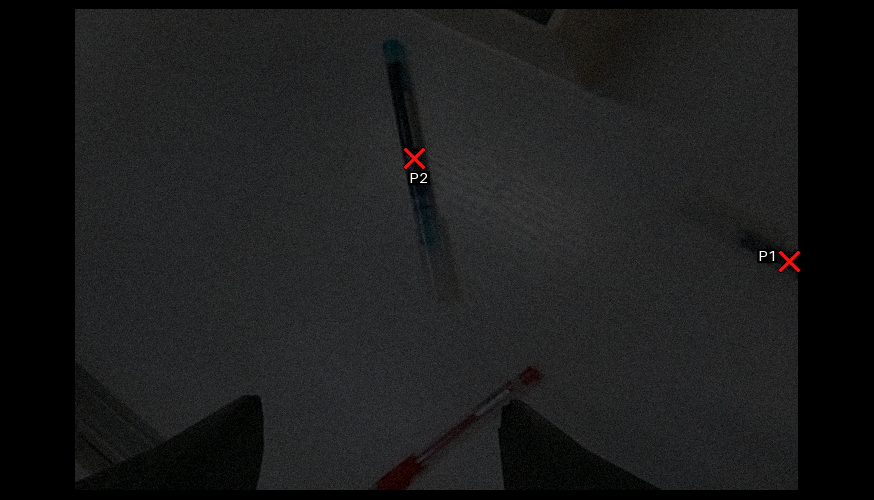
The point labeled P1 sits 20.1 cm from the gripper's fingertips.
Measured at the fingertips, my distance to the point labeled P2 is 19.9 cm.
